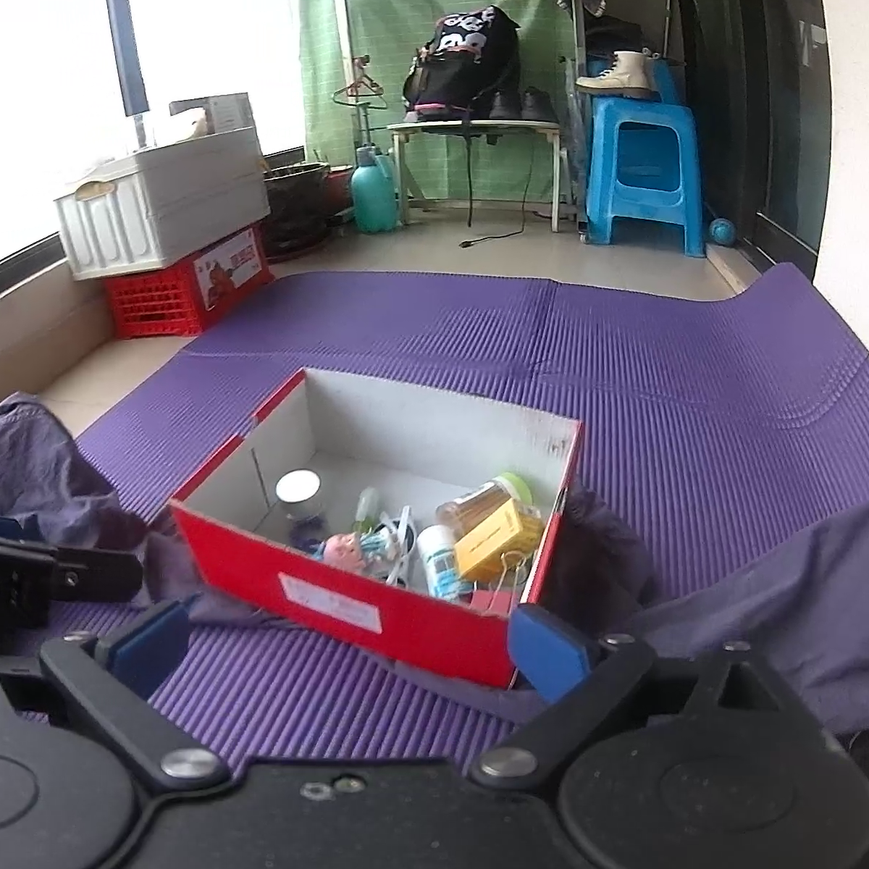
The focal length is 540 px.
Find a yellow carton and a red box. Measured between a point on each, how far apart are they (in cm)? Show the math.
Yellow carton: at (513, 525), depth: about 37.8 cm
Red box: at (187, 296), depth: about 98.6 cm
Offset across the image: about 59.4 cm
Depth offset = 98.6 - 37.8 = 60.8 cm
Distance = sqrt(offset across the image^2 + depth offset^2) = sqrt(59.4^2 + 60.8^2) = 85.0 cm
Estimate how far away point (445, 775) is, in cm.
5.6
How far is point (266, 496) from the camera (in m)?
0.533
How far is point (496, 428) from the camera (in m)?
0.480
